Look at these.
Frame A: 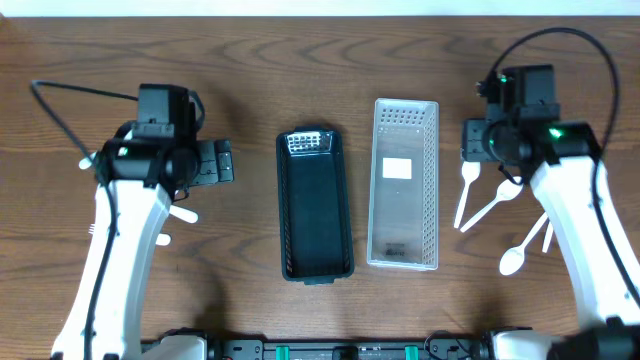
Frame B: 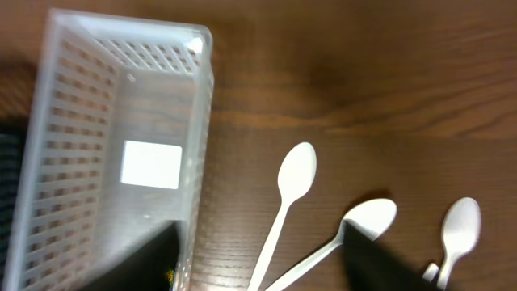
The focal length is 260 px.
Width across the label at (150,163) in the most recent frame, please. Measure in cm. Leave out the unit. 6.1
